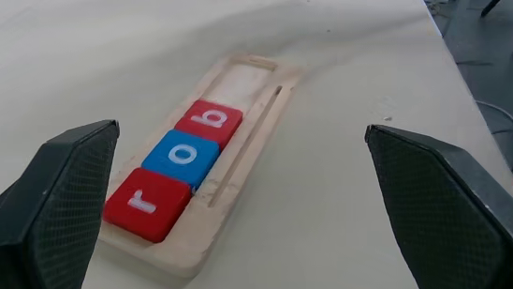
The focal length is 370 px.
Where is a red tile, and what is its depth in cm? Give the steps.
Location: (149, 200)
Opposite edges: (118, 189), (178, 217)
Apparent size = sqrt((178 - 118)**2 + (217 - 189)**2) = 66 px
Physical size ~ 3.5 cm
Depth = focal length * physical size / apparent size = 370 * 3.5 / 66 = 19.6 cm
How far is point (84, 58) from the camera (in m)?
0.32
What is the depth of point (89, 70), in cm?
30.6
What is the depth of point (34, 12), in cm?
40.2
